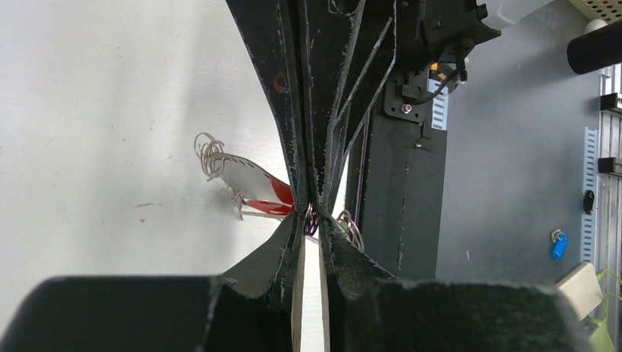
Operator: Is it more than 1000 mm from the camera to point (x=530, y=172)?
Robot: No
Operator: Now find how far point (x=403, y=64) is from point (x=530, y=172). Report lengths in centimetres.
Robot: 30.9
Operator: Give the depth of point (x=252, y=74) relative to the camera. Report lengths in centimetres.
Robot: 39.4
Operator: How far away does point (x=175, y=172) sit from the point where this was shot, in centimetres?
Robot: 35.8
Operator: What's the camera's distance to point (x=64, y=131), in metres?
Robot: 0.324
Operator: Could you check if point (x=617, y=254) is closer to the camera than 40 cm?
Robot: No
